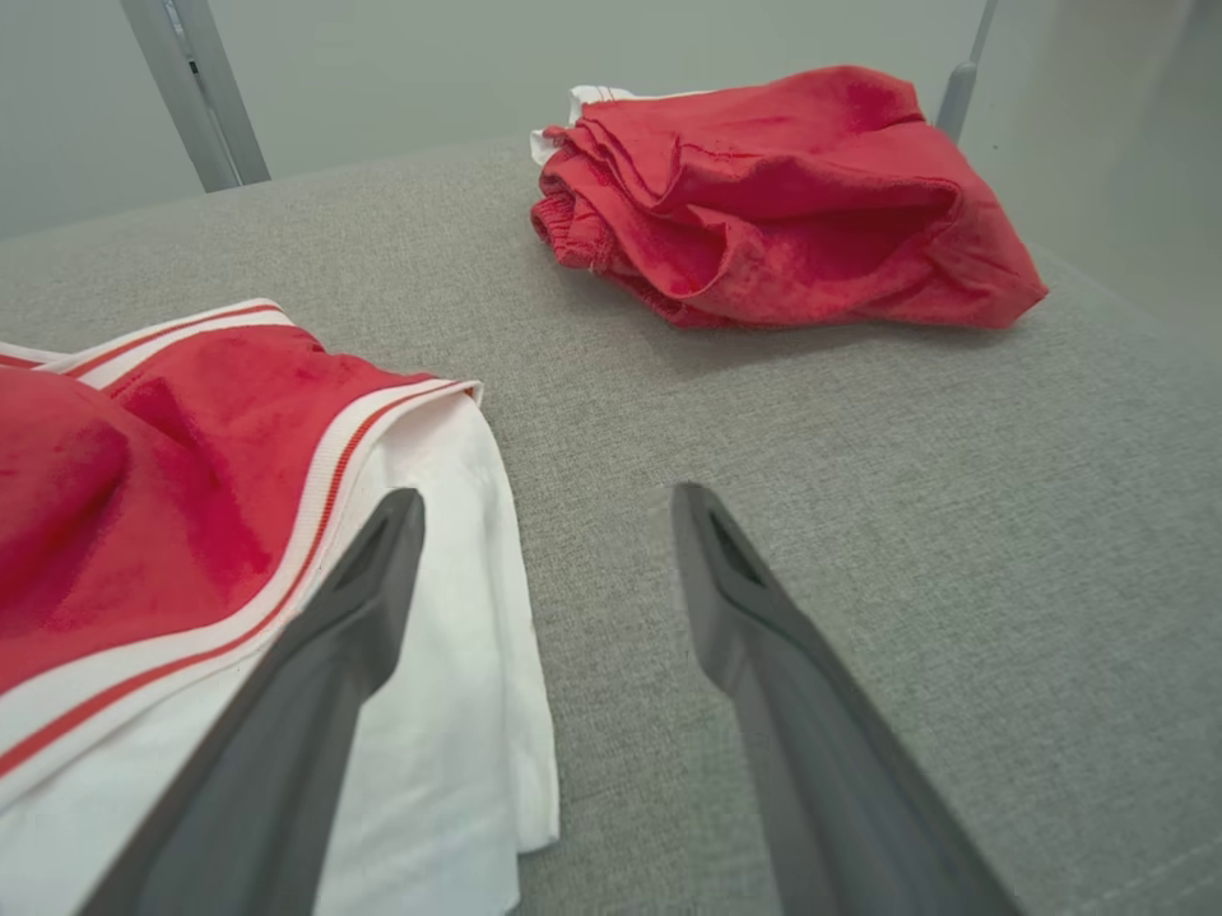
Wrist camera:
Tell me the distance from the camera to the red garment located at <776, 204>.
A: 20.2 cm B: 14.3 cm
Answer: A
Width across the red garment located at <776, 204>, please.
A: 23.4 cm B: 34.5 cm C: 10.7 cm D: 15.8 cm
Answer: D
